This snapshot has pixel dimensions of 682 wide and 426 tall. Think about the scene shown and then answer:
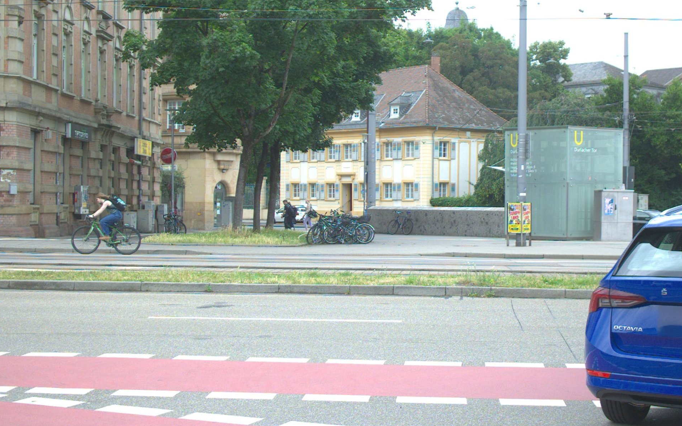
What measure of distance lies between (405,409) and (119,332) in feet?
16.8

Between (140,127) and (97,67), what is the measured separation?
22.7 ft

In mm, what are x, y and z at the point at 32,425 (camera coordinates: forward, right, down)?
(7913, -1990, 1362)

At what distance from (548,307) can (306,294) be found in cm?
346

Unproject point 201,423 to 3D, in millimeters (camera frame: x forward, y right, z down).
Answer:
(8077, -919, 1381)

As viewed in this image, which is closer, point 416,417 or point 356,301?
point 416,417

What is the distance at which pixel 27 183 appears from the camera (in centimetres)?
3699

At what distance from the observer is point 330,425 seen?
812 cm

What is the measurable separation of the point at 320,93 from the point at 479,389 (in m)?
39.2

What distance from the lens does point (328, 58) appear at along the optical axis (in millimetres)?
38723

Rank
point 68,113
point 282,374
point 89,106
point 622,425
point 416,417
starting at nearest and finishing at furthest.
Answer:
1. point 622,425
2. point 416,417
3. point 282,374
4. point 68,113
5. point 89,106

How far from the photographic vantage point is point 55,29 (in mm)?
39879

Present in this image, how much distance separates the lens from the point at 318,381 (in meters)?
9.92

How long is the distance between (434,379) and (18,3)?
29.7 meters

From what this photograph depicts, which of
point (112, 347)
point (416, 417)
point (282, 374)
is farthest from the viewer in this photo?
point (112, 347)

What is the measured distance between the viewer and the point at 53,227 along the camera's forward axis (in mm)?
39862

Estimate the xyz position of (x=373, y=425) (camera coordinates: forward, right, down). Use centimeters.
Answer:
(811, 22, 140)

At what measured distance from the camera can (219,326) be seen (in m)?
13.5

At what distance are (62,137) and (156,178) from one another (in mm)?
15772

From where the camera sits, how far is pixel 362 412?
28.0 feet

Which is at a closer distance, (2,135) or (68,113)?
(2,135)

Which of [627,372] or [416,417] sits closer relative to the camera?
[627,372]

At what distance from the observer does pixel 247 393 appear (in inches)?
362
